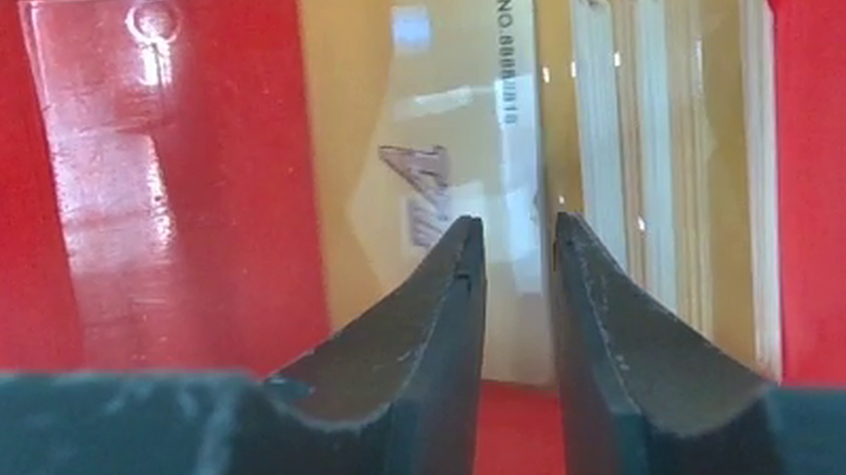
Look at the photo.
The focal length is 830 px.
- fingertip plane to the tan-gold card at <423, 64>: 39 millimeters
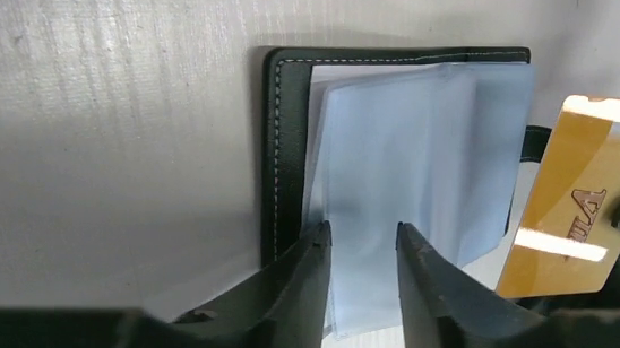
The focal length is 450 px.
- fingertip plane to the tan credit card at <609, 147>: 24 millimeters
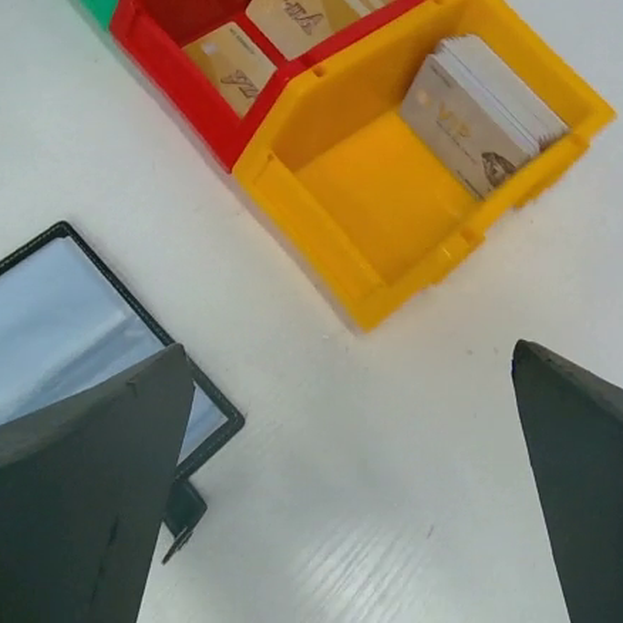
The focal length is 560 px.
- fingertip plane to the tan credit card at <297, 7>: 292 millimeters
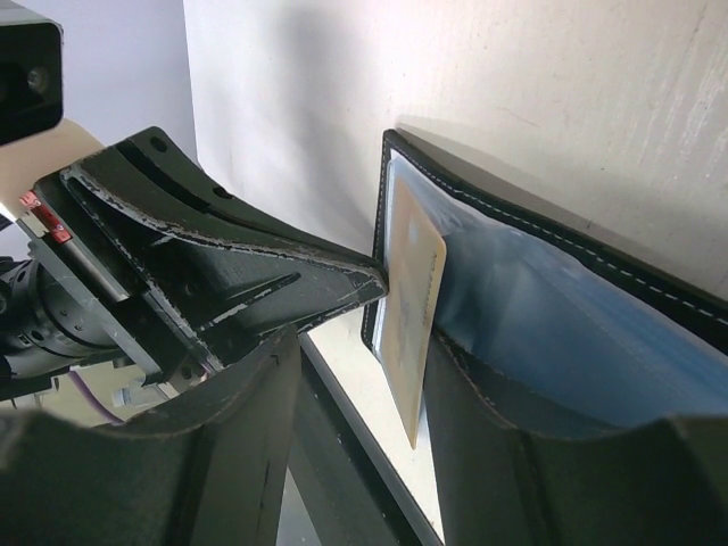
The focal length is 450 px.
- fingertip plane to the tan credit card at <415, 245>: 21 millimeters
